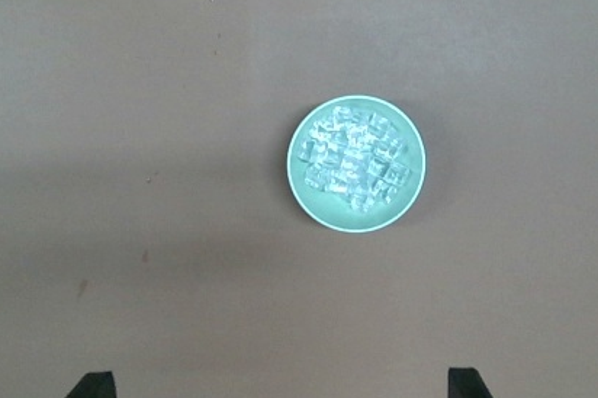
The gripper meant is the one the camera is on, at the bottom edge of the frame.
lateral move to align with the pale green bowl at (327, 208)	2 centimetres to the right.
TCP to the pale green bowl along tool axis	41 centimetres.
